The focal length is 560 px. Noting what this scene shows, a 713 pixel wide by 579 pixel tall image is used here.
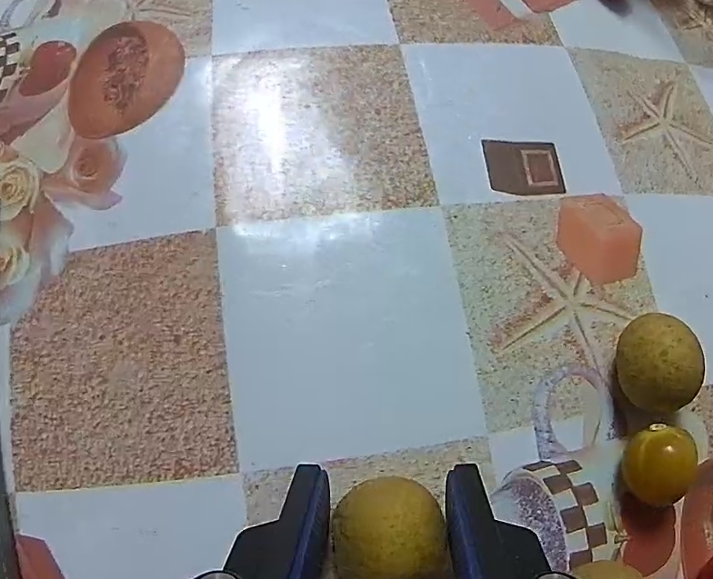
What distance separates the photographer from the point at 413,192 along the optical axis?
16.0cm

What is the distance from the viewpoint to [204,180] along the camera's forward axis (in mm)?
156

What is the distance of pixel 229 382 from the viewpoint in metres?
0.137

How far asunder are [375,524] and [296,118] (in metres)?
0.118

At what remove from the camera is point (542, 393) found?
0.143m

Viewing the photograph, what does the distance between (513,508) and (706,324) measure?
8.8cm

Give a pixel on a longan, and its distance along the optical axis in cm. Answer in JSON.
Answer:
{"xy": [391, 534], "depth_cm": 10.9}

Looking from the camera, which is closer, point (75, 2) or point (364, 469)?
point (364, 469)

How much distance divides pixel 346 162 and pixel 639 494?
12.4 cm

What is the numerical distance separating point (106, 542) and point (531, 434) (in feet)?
0.373

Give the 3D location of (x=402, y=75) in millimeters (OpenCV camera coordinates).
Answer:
(14, -71, 175)

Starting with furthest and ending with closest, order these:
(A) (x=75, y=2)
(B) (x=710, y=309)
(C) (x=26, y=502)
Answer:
(A) (x=75, y=2) > (B) (x=710, y=309) > (C) (x=26, y=502)

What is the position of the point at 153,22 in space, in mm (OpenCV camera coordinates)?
(-74, -97, 177)

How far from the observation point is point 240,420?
0.440 feet

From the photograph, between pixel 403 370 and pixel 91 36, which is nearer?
pixel 403 370

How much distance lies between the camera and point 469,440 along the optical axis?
0.450ft

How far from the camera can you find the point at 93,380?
0.441 feet

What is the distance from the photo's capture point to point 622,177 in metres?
0.170
